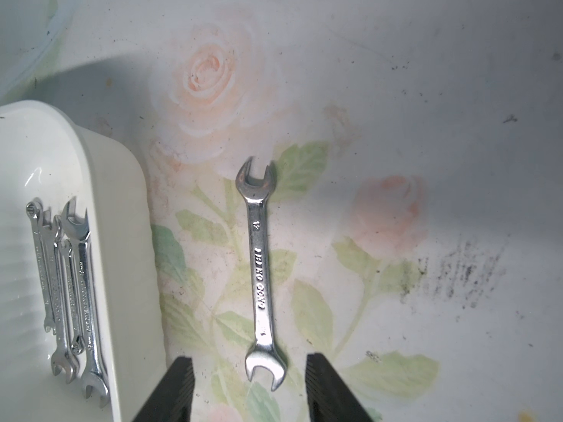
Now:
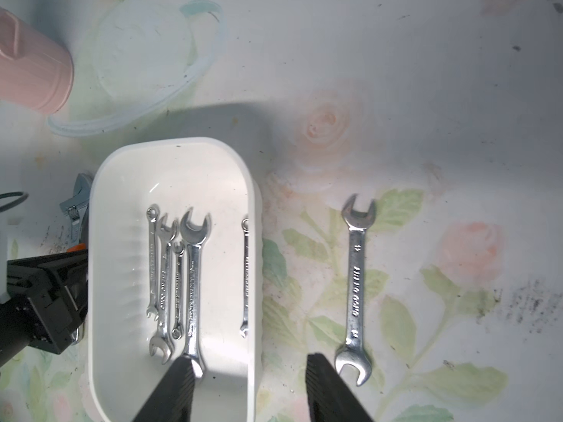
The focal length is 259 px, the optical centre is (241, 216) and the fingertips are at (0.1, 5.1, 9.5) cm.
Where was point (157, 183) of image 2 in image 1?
[32, 172]
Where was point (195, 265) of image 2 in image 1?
[85, 266]
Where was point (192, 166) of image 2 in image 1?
[55, 145]
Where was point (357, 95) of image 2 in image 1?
[241, 27]
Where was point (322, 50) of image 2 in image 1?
out of view
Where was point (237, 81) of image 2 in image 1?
[105, 29]
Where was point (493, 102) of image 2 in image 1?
[402, 15]
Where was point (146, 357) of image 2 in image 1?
[49, 377]
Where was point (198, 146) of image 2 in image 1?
[25, 114]
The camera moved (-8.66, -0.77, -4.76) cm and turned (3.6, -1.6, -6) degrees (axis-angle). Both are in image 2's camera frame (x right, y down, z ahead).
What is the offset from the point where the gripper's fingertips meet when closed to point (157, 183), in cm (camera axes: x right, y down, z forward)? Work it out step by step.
Same point in image 1: (32, 172)
Lens distortion: small
Without the rotation = (32, 172) rotated by (-3.6, 1.6, 6) degrees = (51, 169)
Disparity in x = 51 - 157 = -106 px
Pixels from centre = 51 - 241 = -190 px
Depth = (focal length · move right - pixels from centre · move ahead) / disparity = (259 · (-8.66) - (-190) · (-4.76)) / (-106) = (-2242.94 - 904.4) / (-106) = -3147.34 / (-106) = 29.7 cm
Right of the camera ≈ -9.6 cm
Down from the camera ≈ -3.5 cm
From the fingertips = (right, down, depth) - fingertips = (-9.6, -3.5, 29.7) - (0.1, 5.1, 9.5) = (-9.7, -8.6, 20.2) cm
Would closing now pinch that exact spot? no
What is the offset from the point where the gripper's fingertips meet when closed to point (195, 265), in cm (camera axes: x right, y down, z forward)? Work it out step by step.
Same point in image 1: (85, 266)
Lens distortion: small
Without the rotation = (85, 266) rotated by (-3.6, 1.6, 6) degrees = (88, 266)
Disparity in x = 88 - 195 = -107 px
Pixels from centre = 88 - 241 = -153 px
Depth = (focal length · move right - pixels from centre · move ahead) / disparity = (259 · (-8.66) - (-153) · (-4.76)) / (-107) = (-2242.94 - 728.28) / (-107) = -2971.22 / (-107) = 27.8 cm
Right of the camera ≈ -4.9 cm
Down from the camera ≈ 5.0 cm
From the fingertips = (right, down, depth) - fingertips = (-4.9, 5.0, 27.8) - (0.1, 5.1, 9.5) = (-5.0, -0.1, 18.3) cm
Would closing now pinch that exact spot? no
